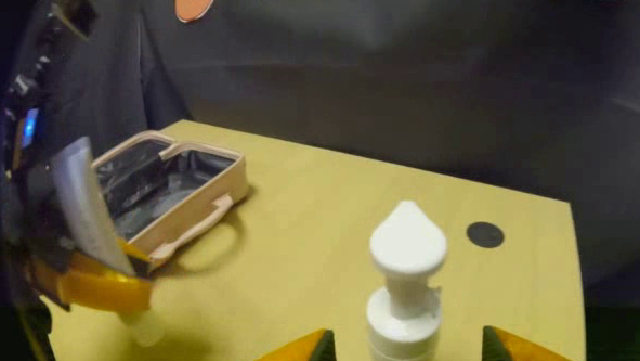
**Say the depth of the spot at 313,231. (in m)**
I'd say 0.505m.

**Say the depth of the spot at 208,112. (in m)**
I'd say 0.898m.

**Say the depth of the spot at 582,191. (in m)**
I'd say 0.532m.

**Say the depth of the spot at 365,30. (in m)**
I'd say 0.590m.

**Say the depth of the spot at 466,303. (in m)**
I'd say 0.357m.

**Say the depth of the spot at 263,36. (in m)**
I'd say 0.700m.

